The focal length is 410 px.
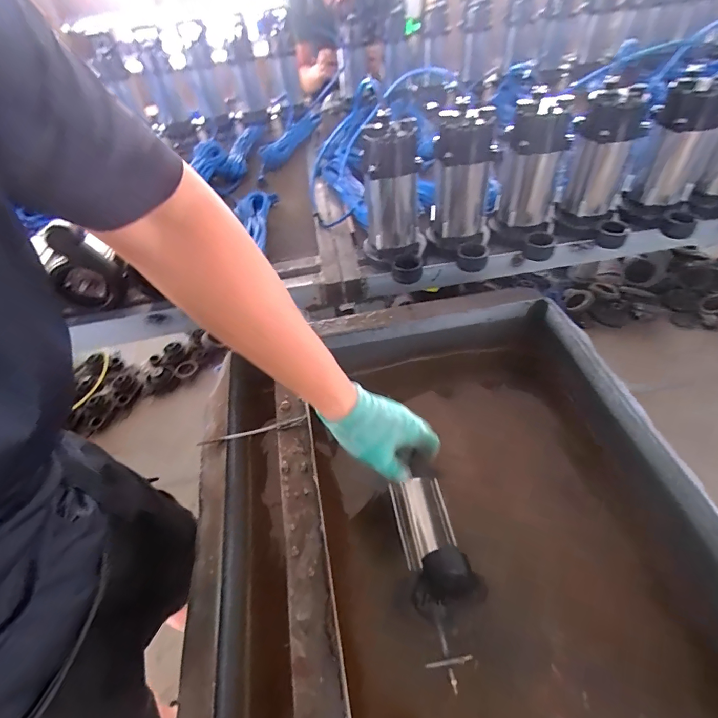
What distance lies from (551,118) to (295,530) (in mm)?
703

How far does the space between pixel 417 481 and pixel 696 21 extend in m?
1.655

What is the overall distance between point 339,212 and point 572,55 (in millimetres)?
914

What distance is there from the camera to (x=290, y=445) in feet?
1.777

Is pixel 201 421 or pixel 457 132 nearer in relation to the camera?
pixel 457 132

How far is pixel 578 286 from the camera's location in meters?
1.761

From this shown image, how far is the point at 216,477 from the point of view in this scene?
1.704ft

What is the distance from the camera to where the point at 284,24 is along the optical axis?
1303mm

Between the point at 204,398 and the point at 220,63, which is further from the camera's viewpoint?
the point at 204,398

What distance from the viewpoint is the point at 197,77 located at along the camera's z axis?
1.292m

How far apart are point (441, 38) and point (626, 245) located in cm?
90.1

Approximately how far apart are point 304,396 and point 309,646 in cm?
24.1

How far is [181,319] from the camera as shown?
2.479ft

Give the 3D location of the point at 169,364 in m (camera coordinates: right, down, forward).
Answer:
(-0.775, 0.024, 1.671)

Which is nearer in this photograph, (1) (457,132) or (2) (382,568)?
(2) (382,568)

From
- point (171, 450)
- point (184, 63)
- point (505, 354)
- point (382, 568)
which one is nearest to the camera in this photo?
point (382, 568)

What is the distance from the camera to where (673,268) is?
1.698m

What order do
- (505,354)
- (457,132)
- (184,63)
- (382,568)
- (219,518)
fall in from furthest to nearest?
(184,63) → (505,354) → (457,132) → (382,568) → (219,518)

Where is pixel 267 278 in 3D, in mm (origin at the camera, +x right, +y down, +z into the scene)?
(-86, -75, 382)

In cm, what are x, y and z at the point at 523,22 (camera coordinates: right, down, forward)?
(51.1, -104.9, 127.0)

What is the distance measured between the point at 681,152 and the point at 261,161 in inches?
45.58

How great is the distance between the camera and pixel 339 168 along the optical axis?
0.978 m

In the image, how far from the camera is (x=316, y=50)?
1.314m
